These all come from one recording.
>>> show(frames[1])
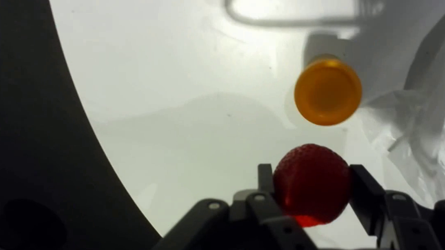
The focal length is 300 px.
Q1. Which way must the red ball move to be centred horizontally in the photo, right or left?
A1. left

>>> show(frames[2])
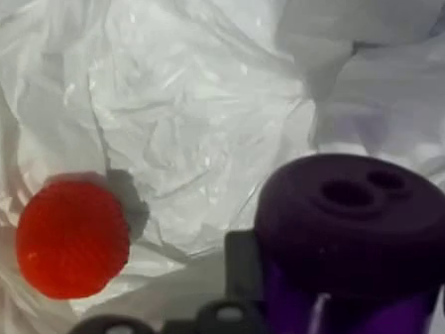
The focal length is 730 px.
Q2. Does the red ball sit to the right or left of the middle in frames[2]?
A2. left

